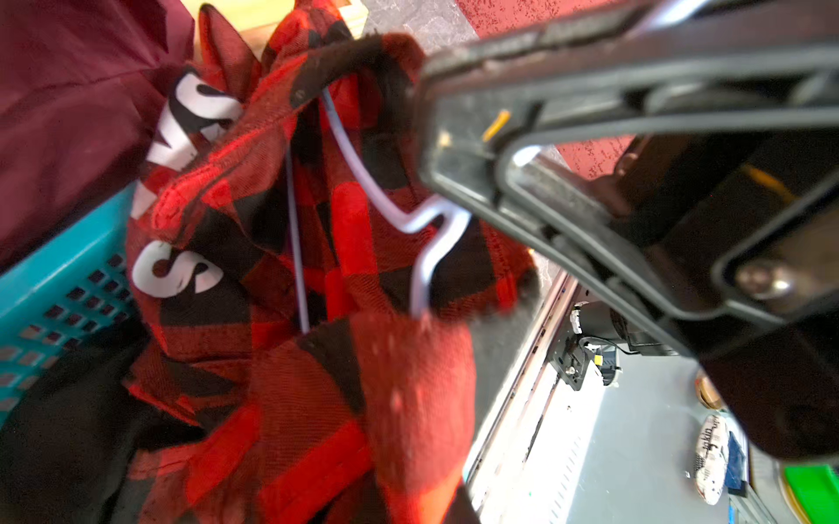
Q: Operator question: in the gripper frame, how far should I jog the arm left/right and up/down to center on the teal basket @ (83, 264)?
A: left: 164mm, up: 21mm
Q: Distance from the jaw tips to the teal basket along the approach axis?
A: 66mm
